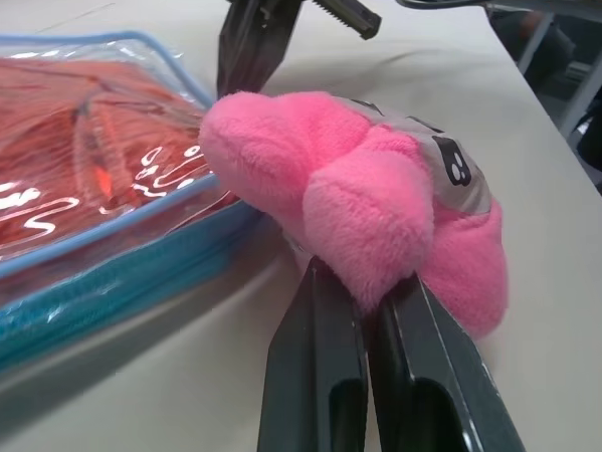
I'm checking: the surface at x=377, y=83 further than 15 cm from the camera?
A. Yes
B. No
A

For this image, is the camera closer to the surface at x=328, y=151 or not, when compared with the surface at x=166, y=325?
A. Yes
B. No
A

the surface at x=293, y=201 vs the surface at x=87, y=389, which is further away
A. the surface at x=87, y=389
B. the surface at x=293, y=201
A

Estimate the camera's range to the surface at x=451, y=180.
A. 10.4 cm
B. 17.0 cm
A

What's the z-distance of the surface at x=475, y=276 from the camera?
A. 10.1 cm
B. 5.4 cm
A

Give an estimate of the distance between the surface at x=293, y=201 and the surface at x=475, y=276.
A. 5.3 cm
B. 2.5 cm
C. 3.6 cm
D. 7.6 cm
A

